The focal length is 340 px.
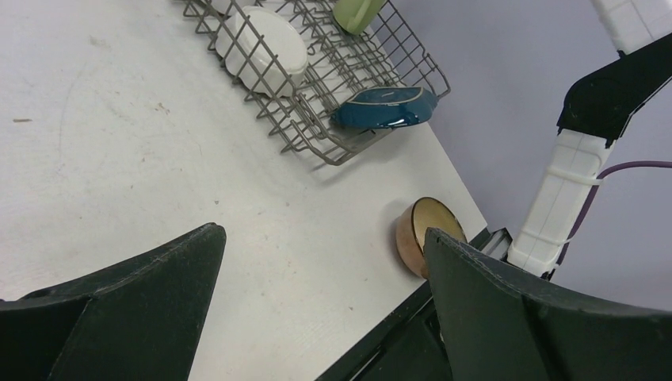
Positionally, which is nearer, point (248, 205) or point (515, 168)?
point (248, 205)

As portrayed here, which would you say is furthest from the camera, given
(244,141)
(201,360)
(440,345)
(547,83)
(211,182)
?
(547,83)

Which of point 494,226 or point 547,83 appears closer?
point 547,83

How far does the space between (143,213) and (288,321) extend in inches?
7.41

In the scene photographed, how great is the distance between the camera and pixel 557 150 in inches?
16.71

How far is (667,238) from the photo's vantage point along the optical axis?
0.613m

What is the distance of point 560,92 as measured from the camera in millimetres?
663

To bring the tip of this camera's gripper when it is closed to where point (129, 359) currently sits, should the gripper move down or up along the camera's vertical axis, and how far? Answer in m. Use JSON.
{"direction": "down", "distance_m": 0.023}

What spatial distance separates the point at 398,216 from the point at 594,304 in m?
0.516

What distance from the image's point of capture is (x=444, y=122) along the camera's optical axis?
0.822m

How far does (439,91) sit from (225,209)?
0.625 m

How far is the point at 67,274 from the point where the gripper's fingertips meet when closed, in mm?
255

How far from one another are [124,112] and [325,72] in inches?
14.18

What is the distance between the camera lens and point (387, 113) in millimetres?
522

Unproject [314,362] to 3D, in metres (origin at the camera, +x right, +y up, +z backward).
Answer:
(-0.022, -0.185, -0.378)

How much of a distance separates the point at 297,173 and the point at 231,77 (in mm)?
164

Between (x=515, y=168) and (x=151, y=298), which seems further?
(x=515, y=168)

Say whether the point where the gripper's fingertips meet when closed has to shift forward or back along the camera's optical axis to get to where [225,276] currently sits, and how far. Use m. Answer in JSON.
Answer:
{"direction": "forward", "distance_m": 0.208}

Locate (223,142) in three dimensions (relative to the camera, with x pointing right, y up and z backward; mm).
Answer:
(-138, 66, -429)

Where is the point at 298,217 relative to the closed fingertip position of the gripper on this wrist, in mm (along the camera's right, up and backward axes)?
(-42, -12, -300)

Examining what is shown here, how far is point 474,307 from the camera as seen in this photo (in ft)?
0.309

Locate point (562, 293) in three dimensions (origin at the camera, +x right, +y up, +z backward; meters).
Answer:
(0.052, -0.023, -0.078)

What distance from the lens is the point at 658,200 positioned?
1.995 ft

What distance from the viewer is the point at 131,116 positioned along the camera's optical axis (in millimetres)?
368

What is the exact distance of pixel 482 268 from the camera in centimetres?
9.3

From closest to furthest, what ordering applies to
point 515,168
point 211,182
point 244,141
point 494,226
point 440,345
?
point 211,182, point 244,141, point 440,345, point 515,168, point 494,226

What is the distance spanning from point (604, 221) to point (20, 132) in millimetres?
895
